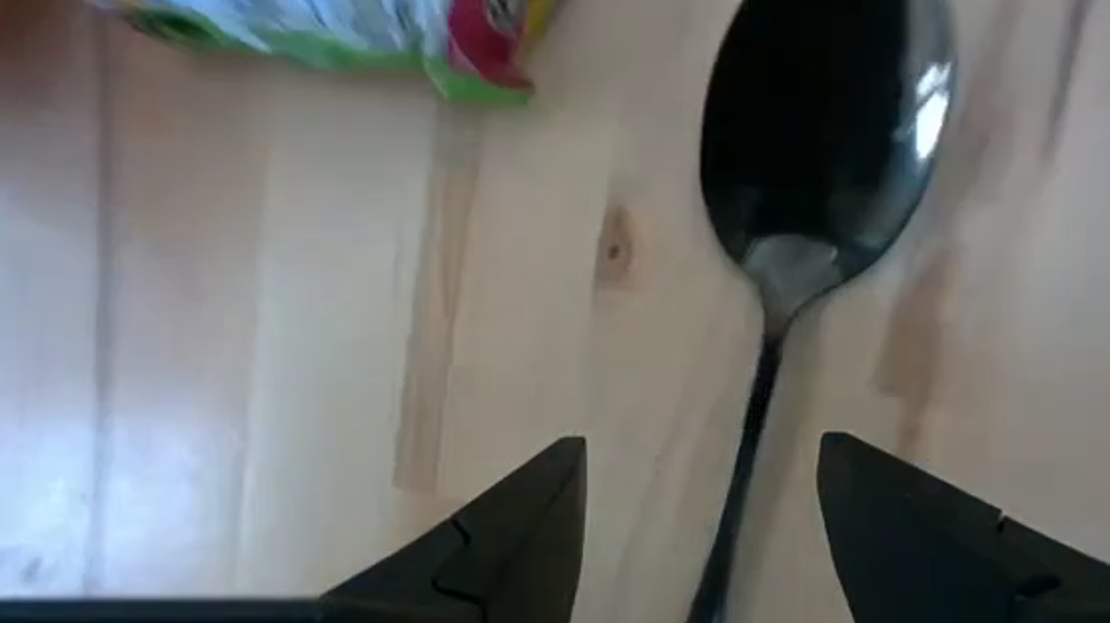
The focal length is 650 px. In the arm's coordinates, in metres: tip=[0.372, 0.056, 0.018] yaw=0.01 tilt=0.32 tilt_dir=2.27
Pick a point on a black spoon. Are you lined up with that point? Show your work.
Black spoon: at (809, 164)
Where the gripper would land: (723, 417)
Gap right in the image: about 0.017 m
Gap up in the image: about 0.053 m
Image right, in the arm's axes = (cos(yaw), sin(yaw)) = (cos(0.01), sin(0.01)) = (1.000, 0.010)
Image up, in the arm's axes = (-sin(yaw), cos(yaw)) = (-0.010, 1.000)
Move = gap right * image right + gap up * image up = 0.017 * (1.000, 0.010) + 0.053 * (-0.010, 1.000) = (0.016, 0.053) m
New position = tip + move = (0.372, 0.056) + (0.016, 0.053) = (0.388, 0.109) m
Distance to move = sqrt(0.016^2 + 0.053^2) = 0.055 m
Lined up (within 0.02 m)? 0.055 >= 0.02, so no
